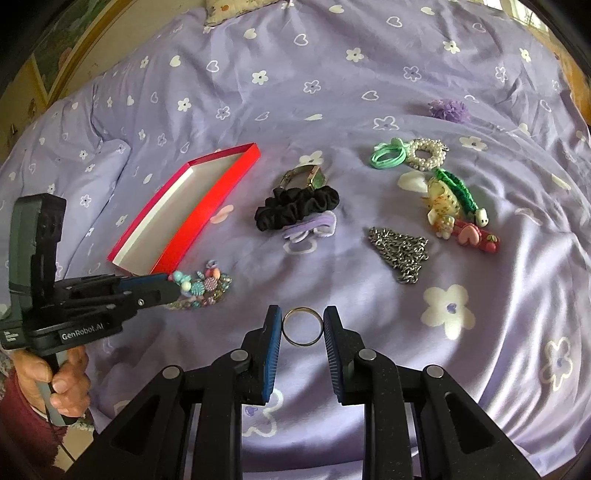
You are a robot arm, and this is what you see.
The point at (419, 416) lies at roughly 2 in from the camera.
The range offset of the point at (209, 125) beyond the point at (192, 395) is 18 in.
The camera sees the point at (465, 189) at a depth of 7 in.
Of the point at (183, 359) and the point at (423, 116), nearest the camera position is the point at (183, 359).
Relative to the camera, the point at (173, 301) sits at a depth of 7 in.
